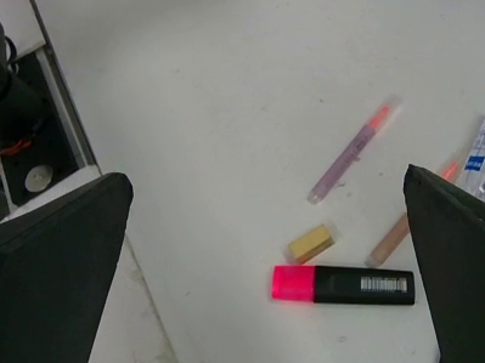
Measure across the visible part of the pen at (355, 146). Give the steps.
Actual size ≈ 12.4 cm
Edge pixels: (310, 202), (397, 97)
Apparent size = sqrt((397 - 310)^2 + (202 - 97)^2) = 136 px
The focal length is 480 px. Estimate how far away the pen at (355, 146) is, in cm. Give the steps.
Depth = focal length * actual size / apparent size = 480 * 12.4 / 136 = 43.8 cm
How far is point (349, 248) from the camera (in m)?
0.376
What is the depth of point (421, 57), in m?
0.452
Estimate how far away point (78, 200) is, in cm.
11.5
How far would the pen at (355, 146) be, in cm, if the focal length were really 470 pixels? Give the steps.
Depth = focal length * actual size / apparent size = 470 * 12.4 / 136 = 42.9 cm
